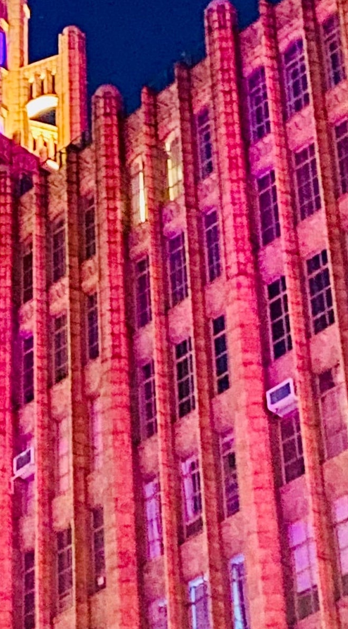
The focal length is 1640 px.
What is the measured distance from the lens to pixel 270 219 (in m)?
43.9

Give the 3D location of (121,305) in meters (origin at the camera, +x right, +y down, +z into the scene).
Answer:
(-1.51, -0.26, 46.86)

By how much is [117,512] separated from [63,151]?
16710 millimetres

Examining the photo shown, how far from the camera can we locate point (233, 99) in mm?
45691

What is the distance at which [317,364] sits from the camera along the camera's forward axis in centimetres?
4058

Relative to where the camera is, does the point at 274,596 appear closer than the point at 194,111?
Yes

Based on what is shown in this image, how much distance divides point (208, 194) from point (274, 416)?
775 cm

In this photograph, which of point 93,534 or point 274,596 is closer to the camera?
point 274,596

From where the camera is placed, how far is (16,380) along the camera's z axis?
5039 cm

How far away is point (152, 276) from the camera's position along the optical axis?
4621 centimetres

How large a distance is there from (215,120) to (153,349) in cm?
666

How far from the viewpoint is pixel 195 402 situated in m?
43.1

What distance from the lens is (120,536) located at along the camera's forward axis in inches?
1699

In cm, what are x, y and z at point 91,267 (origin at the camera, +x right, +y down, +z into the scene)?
(-248, -142, 4935)

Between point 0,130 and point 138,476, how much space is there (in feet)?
95.2

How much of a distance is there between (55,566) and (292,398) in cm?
982

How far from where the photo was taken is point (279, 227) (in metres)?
43.2

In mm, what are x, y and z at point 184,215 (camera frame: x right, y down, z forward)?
(295, -2787, 46221)

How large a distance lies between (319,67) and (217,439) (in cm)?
1036

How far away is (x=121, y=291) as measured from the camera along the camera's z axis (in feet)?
154
